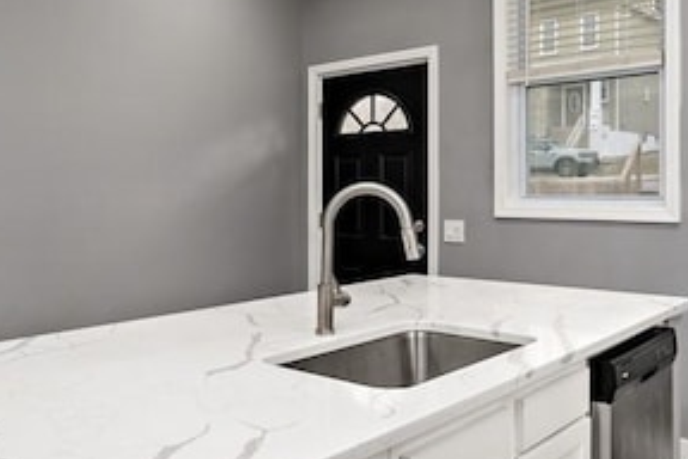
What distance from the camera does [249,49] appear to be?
14.9 feet

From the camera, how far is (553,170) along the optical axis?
4007 millimetres

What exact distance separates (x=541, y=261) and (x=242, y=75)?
80.5 inches

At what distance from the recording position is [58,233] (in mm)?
3480

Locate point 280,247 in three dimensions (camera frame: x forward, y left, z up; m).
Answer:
(4.83, 0.43, -0.11)

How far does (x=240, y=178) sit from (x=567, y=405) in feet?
9.72

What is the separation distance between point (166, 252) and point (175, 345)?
2376 millimetres

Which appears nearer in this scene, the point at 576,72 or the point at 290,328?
the point at 290,328

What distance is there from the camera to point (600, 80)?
380 centimetres

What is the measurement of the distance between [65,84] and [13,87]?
0.94 feet

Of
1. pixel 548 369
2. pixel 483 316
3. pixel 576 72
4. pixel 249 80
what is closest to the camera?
pixel 548 369

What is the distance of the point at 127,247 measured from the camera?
3819 mm

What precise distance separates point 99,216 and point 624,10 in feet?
9.11

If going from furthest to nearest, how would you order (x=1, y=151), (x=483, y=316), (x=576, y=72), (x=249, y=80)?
1. (x=249, y=80)
2. (x=576, y=72)
3. (x=1, y=151)
4. (x=483, y=316)

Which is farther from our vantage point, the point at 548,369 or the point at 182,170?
the point at 182,170

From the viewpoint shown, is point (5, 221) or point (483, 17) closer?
point (5, 221)

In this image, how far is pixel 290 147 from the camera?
4.87m

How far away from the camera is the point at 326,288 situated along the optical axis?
194cm

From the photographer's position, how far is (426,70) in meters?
4.37

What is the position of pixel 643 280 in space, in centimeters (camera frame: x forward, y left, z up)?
(365, -137, -23)

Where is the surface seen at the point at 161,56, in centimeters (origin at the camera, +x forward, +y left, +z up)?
(396, 102, 96)

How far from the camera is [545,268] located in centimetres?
394

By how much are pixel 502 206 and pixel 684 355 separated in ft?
3.58
